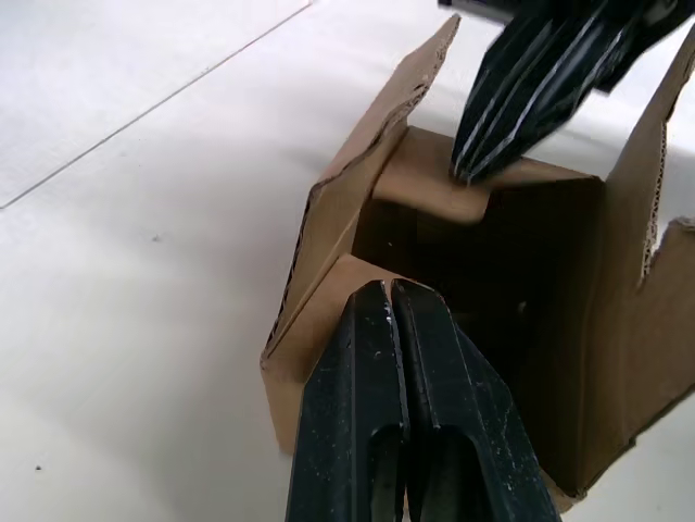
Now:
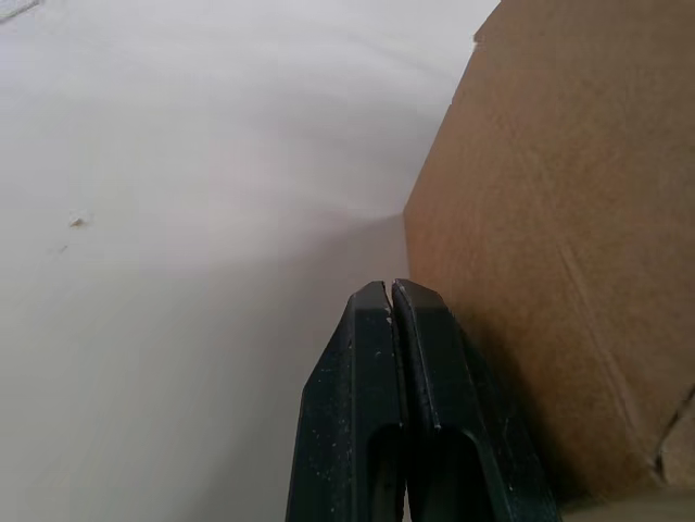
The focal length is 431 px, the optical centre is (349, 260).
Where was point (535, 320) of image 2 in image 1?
on the gripper
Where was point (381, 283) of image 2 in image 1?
on the gripper
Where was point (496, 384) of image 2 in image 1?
on the gripper
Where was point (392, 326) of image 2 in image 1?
on the gripper
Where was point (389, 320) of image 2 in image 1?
on the gripper
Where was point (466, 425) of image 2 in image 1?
on the gripper
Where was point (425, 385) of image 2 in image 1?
on the gripper
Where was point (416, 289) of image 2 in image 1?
on the gripper
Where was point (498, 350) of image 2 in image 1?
on the gripper
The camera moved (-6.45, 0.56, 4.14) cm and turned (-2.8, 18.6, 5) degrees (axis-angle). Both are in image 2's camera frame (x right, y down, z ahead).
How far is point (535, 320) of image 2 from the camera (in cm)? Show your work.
Match in image 1: it moves with the camera, so can't triangulate
Depth by eye: about 6.6 cm
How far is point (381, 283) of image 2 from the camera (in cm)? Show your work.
Match in image 1: it moves with the camera, so can't triangulate
Depth by eye: about 8.8 cm
